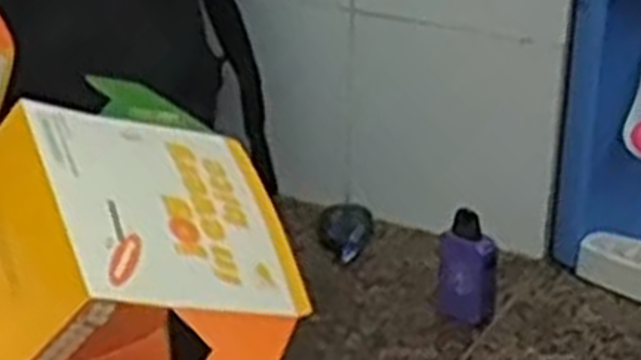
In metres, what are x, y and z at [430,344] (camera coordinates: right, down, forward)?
(0.083, 0.124, 0.880)

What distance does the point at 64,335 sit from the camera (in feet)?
2.402

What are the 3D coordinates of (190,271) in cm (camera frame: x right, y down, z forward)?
(-8.6, 6.1, 78.9)

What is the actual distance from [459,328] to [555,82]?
220mm

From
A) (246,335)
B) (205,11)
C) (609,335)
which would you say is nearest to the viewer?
(246,335)

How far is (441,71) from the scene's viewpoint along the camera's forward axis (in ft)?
3.304

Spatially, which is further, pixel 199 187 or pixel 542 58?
pixel 542 58

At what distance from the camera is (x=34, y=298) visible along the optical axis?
754 millimetres

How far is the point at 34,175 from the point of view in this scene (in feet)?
2.600

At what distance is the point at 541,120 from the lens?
3.183 ft

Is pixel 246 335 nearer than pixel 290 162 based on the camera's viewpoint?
Yes

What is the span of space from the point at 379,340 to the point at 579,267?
208 millimetres

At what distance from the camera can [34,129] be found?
0.806 metres

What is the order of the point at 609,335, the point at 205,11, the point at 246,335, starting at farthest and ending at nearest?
the point at 205,11, the point at 609,335, the point at 246,335

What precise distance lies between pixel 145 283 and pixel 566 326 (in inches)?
13.69

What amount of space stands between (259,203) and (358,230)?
0.183 m

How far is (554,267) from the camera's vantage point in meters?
0.992

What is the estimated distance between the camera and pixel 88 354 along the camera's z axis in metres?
0.755

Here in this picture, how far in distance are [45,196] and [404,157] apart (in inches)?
14.75

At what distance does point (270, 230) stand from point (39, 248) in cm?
17.1

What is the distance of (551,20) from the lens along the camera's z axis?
0.929 metres

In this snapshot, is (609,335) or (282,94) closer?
(609,335)

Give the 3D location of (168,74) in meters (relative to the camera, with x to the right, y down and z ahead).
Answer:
(-0.128, -0.089, 1.010)
